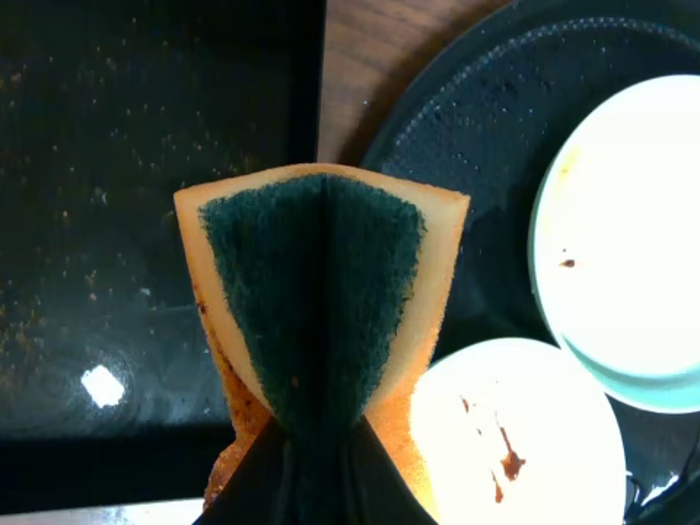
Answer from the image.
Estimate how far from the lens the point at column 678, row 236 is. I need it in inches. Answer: About 12.0 inches
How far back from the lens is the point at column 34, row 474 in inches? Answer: About 7.9 inches
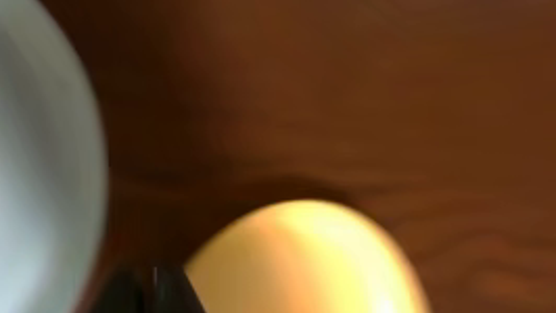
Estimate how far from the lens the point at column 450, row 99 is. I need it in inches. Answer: About 19.1 inches
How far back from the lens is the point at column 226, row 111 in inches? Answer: About 14.0 inches
